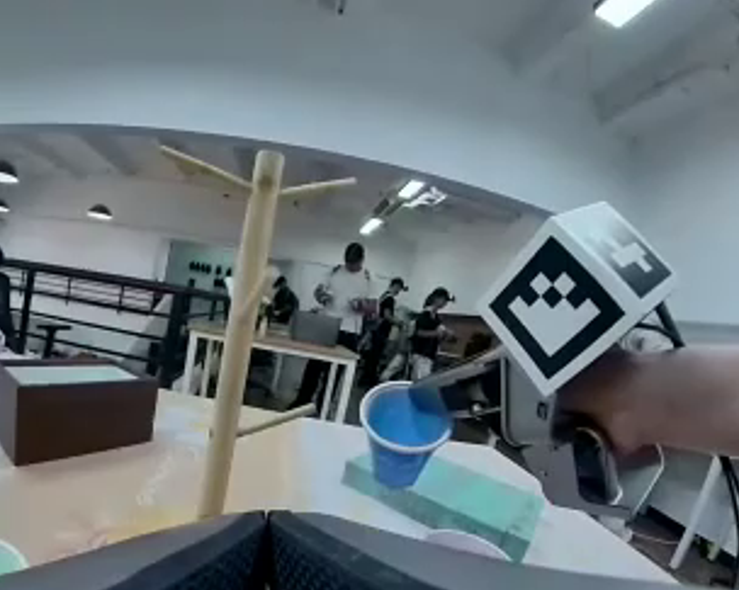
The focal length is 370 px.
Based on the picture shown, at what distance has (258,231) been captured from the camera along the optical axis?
25.4 cm

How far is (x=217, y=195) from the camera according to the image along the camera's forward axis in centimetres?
462.8

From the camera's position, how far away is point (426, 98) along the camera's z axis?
3.125 metres

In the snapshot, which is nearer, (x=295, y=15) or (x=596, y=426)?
(x=596, y=426)

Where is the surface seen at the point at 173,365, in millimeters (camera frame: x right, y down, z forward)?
(-1502, 542, 2539)

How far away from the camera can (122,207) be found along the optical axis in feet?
13.932

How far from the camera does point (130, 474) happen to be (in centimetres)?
33.0

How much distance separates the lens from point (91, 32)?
2326mm

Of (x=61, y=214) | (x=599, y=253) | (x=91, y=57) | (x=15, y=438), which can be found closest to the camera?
(x=599, y=253)

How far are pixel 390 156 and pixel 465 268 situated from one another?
2.800 meters

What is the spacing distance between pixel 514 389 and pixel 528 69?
13.115 feet

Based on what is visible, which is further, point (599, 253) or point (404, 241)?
point (404, 241)

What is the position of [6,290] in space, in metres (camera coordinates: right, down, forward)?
(-2.161, -0.092, 1.538)

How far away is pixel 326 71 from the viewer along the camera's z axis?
2.908 meters

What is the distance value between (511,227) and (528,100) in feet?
6.501

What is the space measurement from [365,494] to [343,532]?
16.69 inches

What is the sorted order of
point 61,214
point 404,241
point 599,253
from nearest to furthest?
point 599,253
point 61,214
point 404,241

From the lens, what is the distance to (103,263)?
4.151m

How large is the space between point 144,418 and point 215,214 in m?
4.728

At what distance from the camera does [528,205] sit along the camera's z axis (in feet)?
11.116

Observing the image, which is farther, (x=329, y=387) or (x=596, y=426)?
(x=329, y=387)

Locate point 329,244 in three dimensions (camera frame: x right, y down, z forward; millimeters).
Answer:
(-575, -762, 5472)

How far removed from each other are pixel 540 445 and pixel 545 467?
3.6 centimetres
